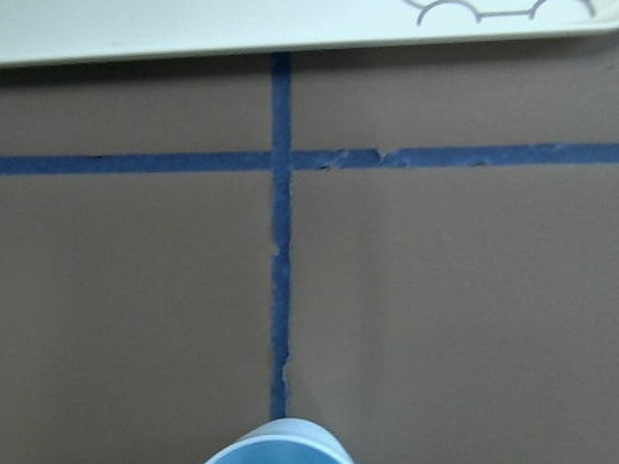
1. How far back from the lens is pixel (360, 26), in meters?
0.321 meters.
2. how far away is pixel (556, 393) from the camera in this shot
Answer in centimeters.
30.2 centimeters.
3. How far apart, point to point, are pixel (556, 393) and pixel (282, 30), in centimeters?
22.1 centimeters.
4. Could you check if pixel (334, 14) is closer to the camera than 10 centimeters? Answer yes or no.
No.
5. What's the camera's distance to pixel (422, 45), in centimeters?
32.0 centimeters.
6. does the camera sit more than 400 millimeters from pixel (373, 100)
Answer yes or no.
No.
